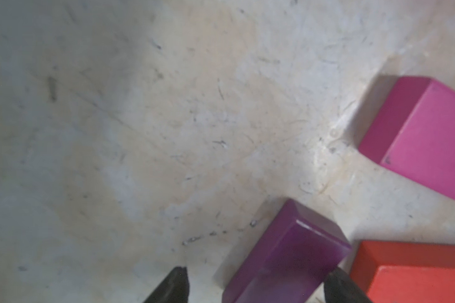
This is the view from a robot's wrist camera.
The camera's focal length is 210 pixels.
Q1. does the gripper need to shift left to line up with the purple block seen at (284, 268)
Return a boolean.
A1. False

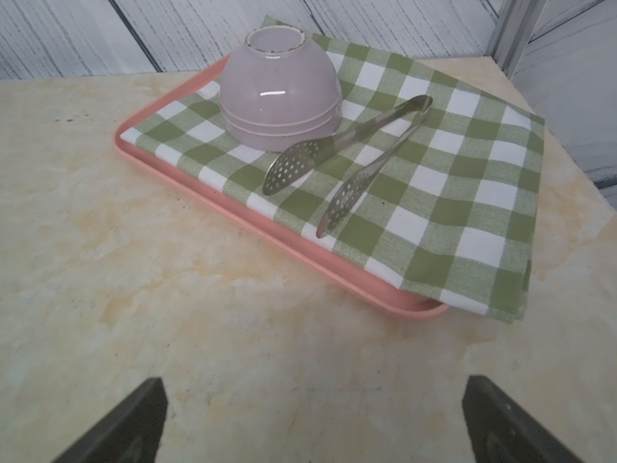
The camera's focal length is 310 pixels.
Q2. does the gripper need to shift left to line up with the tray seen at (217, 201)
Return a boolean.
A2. True

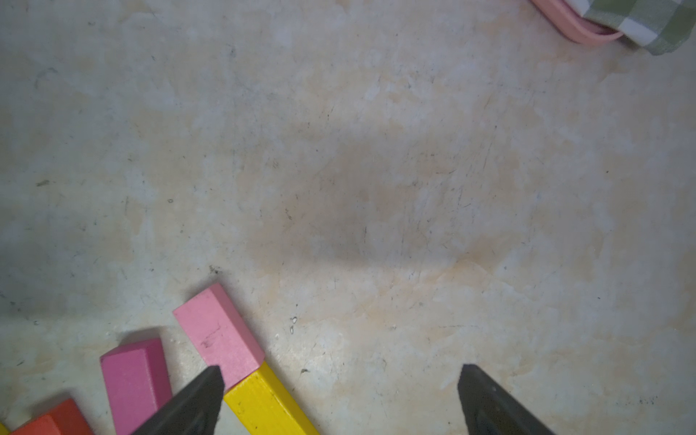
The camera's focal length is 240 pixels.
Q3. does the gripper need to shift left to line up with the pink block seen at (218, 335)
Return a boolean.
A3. True

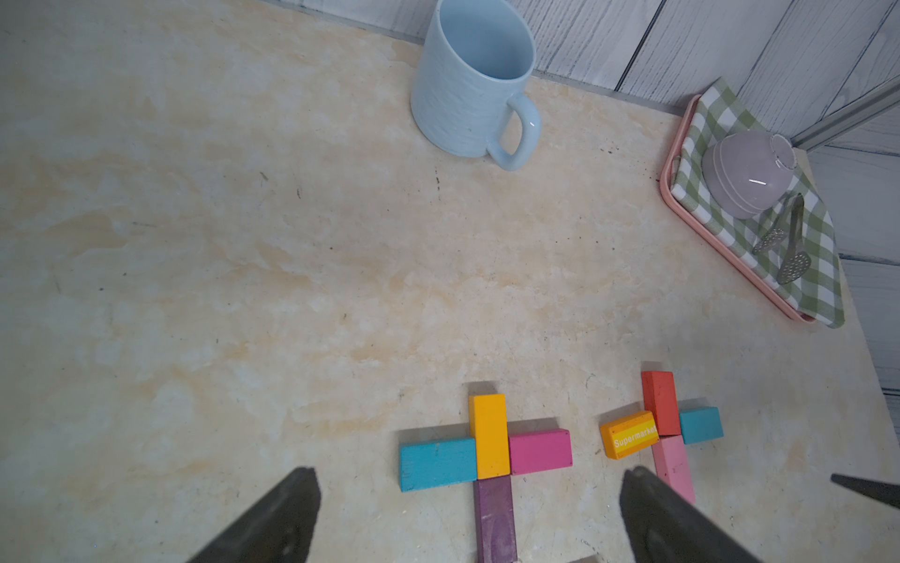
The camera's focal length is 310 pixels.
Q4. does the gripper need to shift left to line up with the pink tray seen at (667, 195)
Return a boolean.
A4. False

